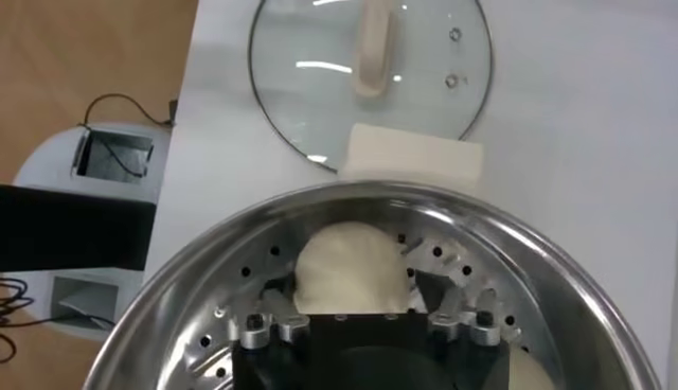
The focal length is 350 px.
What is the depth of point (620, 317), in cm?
17.2
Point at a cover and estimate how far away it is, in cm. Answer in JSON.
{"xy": [371, 73], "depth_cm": 36.0}
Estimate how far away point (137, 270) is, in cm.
85.7
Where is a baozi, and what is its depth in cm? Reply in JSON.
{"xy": [350, 267], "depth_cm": 22.8}
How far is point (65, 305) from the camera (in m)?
0.86
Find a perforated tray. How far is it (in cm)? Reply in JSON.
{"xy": [213, 317], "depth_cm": 24.4}
